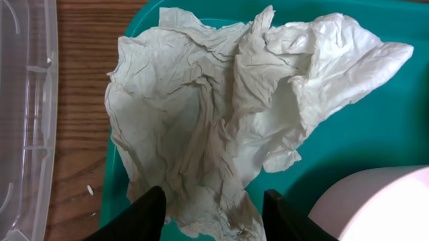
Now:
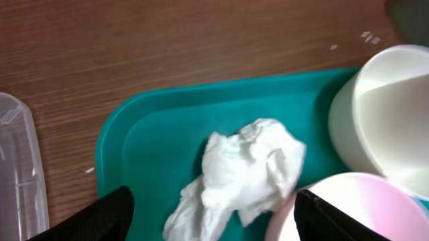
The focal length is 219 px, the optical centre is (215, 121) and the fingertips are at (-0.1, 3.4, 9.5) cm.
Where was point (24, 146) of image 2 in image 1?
[42, 25]
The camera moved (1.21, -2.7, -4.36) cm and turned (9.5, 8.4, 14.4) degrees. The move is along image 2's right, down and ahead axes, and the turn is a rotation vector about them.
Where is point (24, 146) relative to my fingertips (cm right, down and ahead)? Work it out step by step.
In image 1: (42, 25)
Lens distortion: small
Corrected for the turn = (42, 25) rotated by (-9.5, -8.4, -14.4) degrees = (-24, 108)
Shift in x = -24 - 24 = -48 px
Pixels from centre = -24 - 215 = -239 px
Depth = (focal length × move right - pixels from centre × move ahead) / shift = (219 × 1.21 - (-239) × (-4.36)) / (-48) = (264.99 - 1042.04) / (-48) = -777.05 / (-48) = 16.2 cm
Right of the camera ≈ -14.4 cm
Down from the camera ≈ 1.9 cm
Offset = (right, down, depth) - fingertips = (-14.4, 1.9, 16.2) - (-0.1, 3.4, 9.5) = (-14.3, -1.5, 6.7) cm
Between the fingers? no
